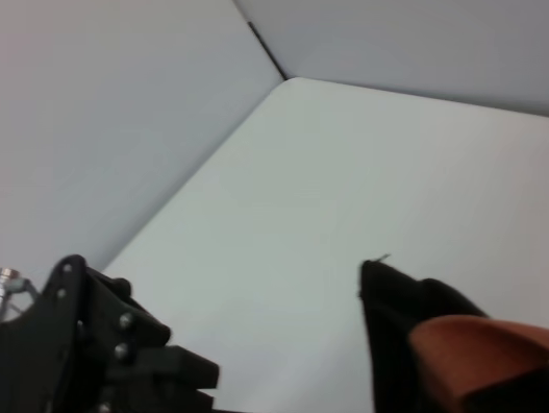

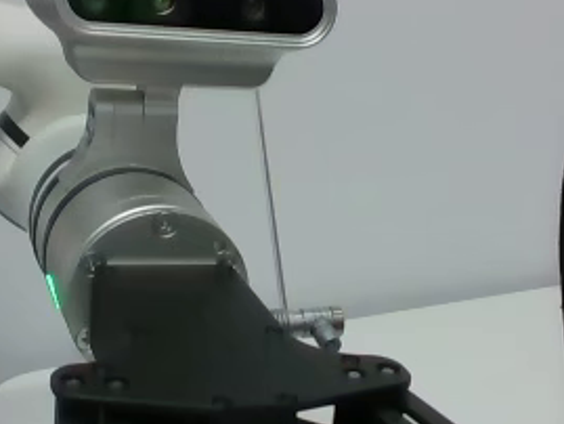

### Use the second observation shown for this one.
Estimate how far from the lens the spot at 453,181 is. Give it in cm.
84.2

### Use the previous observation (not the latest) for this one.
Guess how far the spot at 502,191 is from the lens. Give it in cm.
47.0

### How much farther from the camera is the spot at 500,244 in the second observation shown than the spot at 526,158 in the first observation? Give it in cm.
37.3

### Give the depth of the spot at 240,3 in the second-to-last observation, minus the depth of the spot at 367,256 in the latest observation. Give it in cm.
-14.0

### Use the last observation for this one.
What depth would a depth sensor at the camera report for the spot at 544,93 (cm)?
84.0

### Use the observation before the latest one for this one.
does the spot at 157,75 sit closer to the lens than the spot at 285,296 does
Nope

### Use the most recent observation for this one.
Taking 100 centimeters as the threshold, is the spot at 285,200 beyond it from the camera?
Nope

